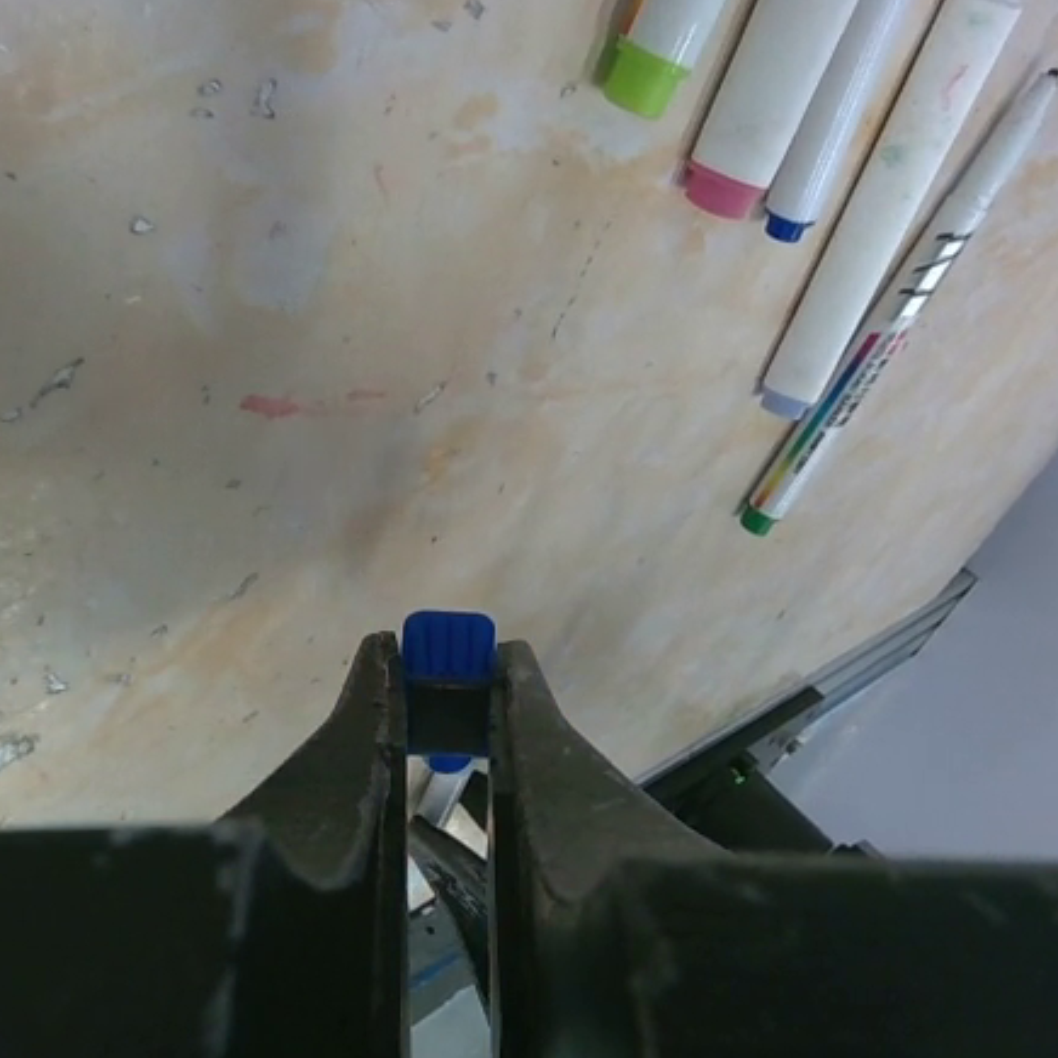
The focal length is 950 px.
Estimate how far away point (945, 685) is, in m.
0.690
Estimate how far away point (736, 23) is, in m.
0.139
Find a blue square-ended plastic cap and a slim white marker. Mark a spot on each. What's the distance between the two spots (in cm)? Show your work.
Blue square-ended plastic cap: at (447, 646), depth ≈ 13.9 cm
Slim white marker: at (981, 10), depth ≈ 16.7 cm
Difference across the image ≈ 14.5 cm
Depth difference = 16.7 - 13.9 = 2.8 cm
Straight-line distance = √(difference across the image² + depth difference²) = √(14.5² + 2.8²) = 14.8 cm
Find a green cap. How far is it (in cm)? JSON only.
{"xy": [641, 83], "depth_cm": 12.4}
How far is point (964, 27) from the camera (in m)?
0.169
